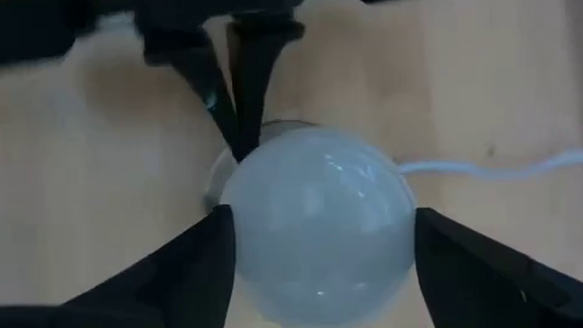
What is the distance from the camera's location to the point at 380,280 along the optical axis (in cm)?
10.6

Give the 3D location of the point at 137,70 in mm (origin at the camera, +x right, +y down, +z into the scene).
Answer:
(-91, -55, 230)

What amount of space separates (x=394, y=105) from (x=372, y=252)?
16.5cm

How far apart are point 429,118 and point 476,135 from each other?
0.03 metres

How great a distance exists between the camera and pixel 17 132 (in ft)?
0.72

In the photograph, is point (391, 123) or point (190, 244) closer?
point (190, 244)

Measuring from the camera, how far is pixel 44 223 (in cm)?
22.0

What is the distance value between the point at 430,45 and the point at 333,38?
0.07m

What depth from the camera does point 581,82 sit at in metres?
0.27

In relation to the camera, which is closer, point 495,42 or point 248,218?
point 248,218

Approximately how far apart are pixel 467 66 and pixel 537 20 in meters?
0.06

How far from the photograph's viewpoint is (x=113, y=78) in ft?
0.75

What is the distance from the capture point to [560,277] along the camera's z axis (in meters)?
0.07

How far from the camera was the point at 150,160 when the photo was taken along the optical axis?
9.04 inches

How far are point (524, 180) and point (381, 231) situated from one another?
205 mm

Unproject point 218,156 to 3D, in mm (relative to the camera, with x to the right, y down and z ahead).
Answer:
(-44, -5, 235)

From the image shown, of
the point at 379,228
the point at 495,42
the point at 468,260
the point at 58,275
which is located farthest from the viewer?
the point at 495,42

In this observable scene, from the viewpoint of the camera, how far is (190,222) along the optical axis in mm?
232

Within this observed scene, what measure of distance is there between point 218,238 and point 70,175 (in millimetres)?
177

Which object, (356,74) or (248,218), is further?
(356,74)

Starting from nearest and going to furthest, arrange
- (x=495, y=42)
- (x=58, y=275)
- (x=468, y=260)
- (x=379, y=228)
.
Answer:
(x=468, y=260) → (x=379, y=228) → (x=58, y=275) → (x=495, y=42)

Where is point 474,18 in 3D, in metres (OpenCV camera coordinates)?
(0.121, -0.096, 0.261)

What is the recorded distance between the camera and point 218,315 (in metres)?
0.09
